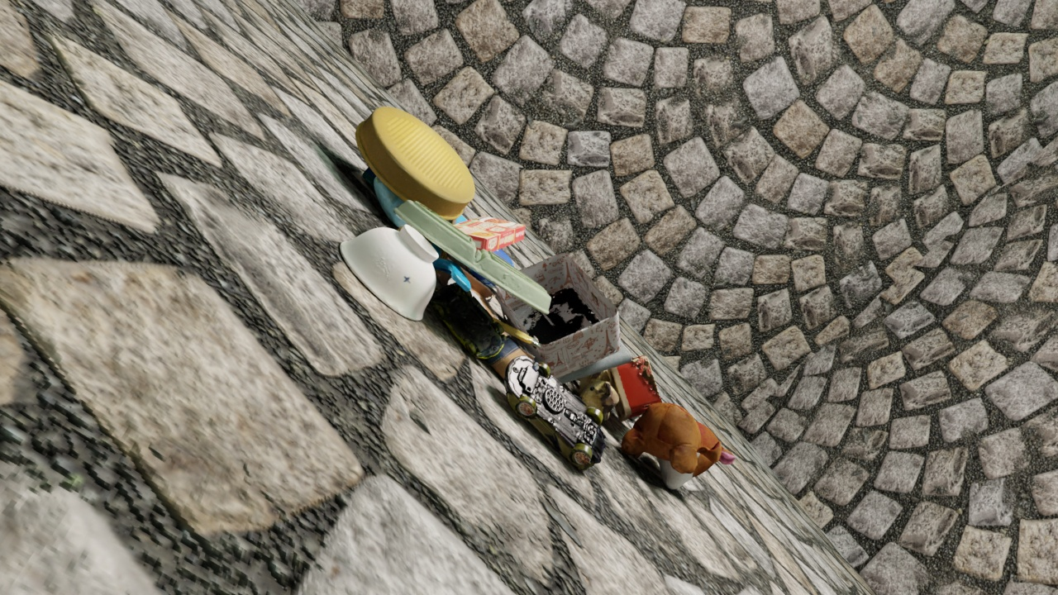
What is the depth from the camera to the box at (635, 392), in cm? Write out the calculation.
Edges: (623, 363), (640, 414)
Actual size parallel to the image plane ≈ 8.8 cm
Size in the image = √((640 − 623)² + (414 − 363)²) = 54 px
Focal length ≈ 760 px
Depth = focal length × actual size ÷ size in the image = 760 × 8.8 ÷ 54 = 123.9 cm
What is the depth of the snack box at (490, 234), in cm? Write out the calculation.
Edges: (454, 224), (524, 236)
Actual size parallel to the image plane ≈ 10.9 cm
Size in the image = √((524 − 454)² + (236 − 224)²) = 71 px
Depth = focal length × actual size ÷ size in the image = 760 × 10.9 ÷ 71 = 116.7 cm
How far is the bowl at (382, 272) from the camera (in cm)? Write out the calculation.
Edges: (342, 242), (420, 320)
Actual size parallel to the image plane ≈ 12.0 cm
Size in the image = √((420 − 342)² + (320 − 242)²) = 110 px
Depth = focal length × actual size ÷ size in the image = 760 × 12.0 ÷ 110 = 82.9 cm
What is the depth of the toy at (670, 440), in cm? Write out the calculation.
Edges: (650, 404), (728, 464)
Actual size parallel to the image plane ≈ 15.1 cm
Size in the image = √((728 − 650)² + (464 − 404)²) = 98 px
Depth = focal length × actual size ÷ size in the image = 760 × 15.1 ÷ 98 = 117.1 cm
